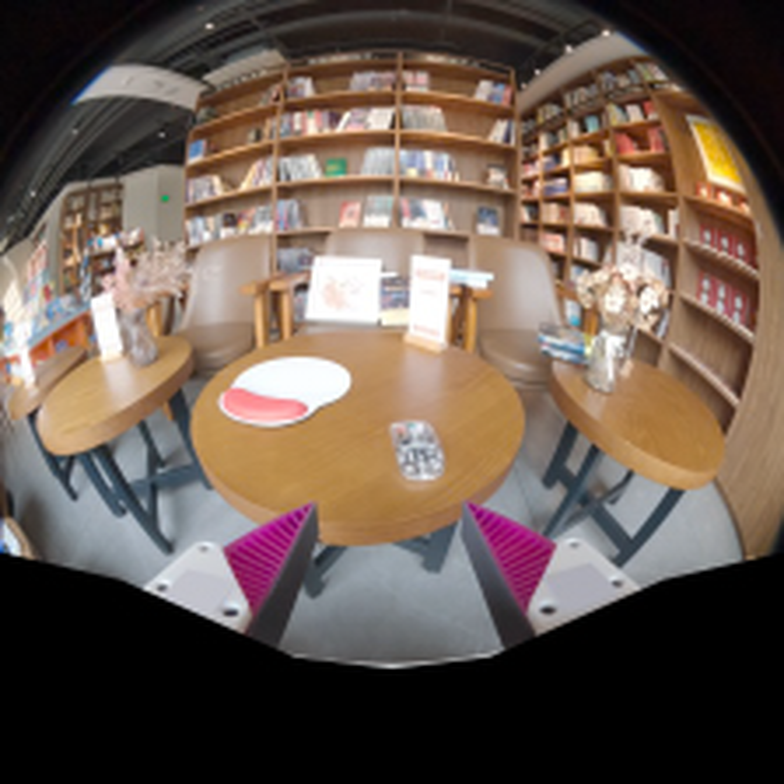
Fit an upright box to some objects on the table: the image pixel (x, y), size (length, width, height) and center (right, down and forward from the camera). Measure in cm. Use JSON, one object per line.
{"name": "clear glass ashtray", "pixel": [418, 449], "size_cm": [10.5, 6.0, 2.1], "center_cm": [3.2, 7.7, 40.1]}

